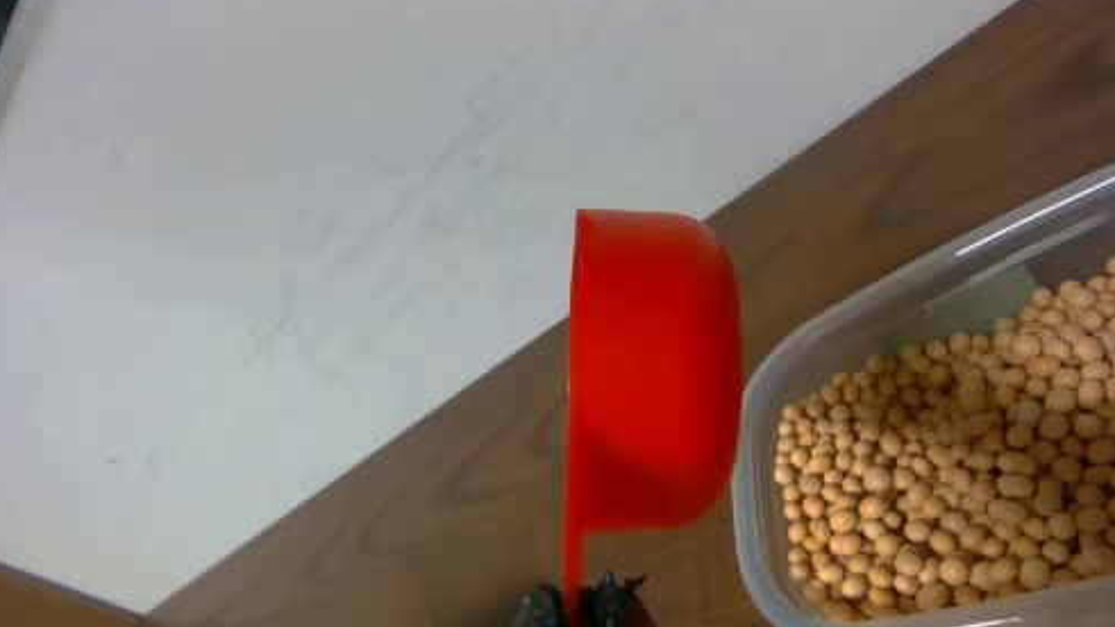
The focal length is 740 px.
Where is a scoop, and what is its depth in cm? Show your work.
Position in the image: (652, 419)
Edge pixels: (569, 407), (739, 412)
Span in pixels = √((739 - 569)² + (412 - 407)²) = 170 px
True span ≈ 2.3 cm
Distance = focal length × true span / span in pixels = 740 × 2.3 / 170 = 10.0 cm
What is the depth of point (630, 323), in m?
0.094
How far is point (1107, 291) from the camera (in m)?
0.205
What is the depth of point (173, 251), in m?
0.522
